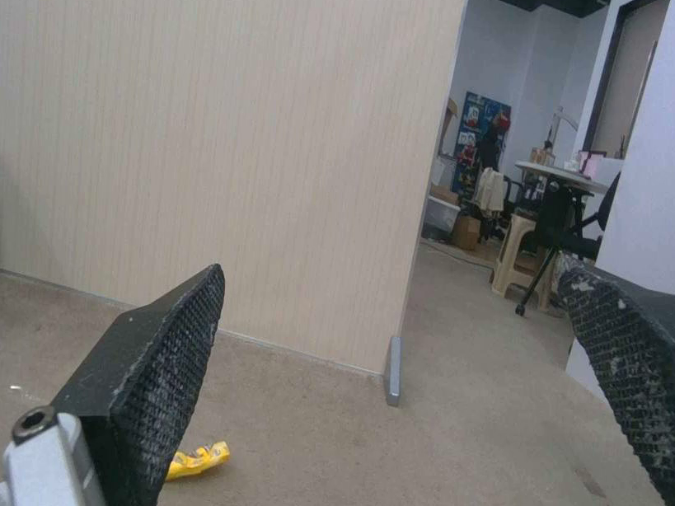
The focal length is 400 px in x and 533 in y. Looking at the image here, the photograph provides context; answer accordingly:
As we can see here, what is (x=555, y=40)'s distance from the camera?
5299mm

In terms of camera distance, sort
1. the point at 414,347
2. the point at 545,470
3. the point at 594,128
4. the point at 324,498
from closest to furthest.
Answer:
the point at 324,498
the point at 545,470
the point at 414,347
the point at 594,128

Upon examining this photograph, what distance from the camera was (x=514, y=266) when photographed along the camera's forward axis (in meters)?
2.55

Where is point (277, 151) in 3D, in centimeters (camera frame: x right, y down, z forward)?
(-15.7, -19.9, 106.5)

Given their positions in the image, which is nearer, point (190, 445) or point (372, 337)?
point (190, 445)

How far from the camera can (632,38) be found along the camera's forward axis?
12.573ft

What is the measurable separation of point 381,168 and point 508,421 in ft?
2.50

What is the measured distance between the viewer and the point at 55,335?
995mm

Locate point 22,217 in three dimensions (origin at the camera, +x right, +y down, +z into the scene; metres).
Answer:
(-0.887, -0.076, 1.166)

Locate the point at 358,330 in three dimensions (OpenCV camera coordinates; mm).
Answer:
(64, 174, 1202)

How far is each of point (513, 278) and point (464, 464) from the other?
5.774ft

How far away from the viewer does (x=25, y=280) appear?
1.17 meters

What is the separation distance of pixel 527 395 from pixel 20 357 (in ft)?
5.05

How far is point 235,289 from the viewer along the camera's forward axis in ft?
3.93

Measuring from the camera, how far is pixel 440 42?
982 millimetres

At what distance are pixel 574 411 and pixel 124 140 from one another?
5.476ft

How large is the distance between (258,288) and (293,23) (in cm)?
55.0

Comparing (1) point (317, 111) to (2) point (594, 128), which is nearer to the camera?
(1) point (317, 111)

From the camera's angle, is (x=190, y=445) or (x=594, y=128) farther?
(x=594, y=128)

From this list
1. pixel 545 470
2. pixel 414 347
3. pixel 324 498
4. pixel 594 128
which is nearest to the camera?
pixel 324 498

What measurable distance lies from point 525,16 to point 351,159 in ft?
17.84

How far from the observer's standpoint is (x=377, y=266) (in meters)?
1.14

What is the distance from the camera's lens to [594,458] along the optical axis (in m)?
1.23
